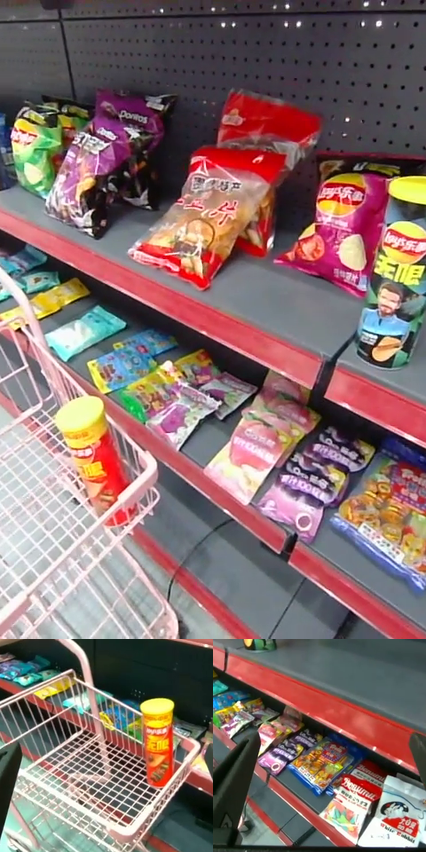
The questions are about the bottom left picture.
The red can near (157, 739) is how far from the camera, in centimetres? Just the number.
51.5
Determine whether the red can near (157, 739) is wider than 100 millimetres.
no
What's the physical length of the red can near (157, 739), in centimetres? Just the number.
21.5
